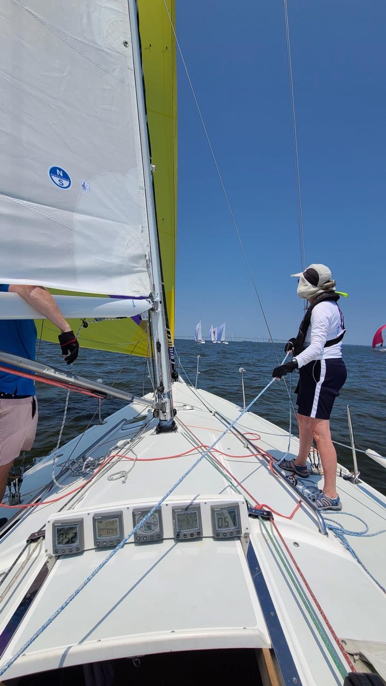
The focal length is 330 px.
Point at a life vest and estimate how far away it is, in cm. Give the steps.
Position in the image: (309, 318)
Endpoints: (295, 356), (335, 293)
Size in the image = sqrt((335 - 295)^2 + (356 - 293)^2) = 75 px
Physical size ≈ 52.0 cm
Depth = focal length * physical size / size in the image = 330 * 52.0 / 75 = 228.8 cm
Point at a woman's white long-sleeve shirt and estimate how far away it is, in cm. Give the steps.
Position in the image: (322, 333)
Endpoints: (303, 366), (334, 302)
Size in the image = sqrt((334 - 303)^2 + (366 - 302)^2) = 71 px
Physical size ≈ 46.0 cm
Depth = focal length * physical size / size in the image = 330 * 46.0 / 71 = 213.8 cm
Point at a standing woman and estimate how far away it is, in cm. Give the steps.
Position in the image: (317, 377)
Endpoints: (317, 264), (320, 509)
Size in the image = sqrt((320 - 317)^2 + (509 - 264)^2) = 245 px
Physical size ≈ 160.7 cm
Depth = focal length * physical size / size in the image = 330 * 160.7 / 245 = 216.5 cm
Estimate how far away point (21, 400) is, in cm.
186.2
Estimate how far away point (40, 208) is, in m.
1.730
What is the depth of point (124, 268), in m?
2.141
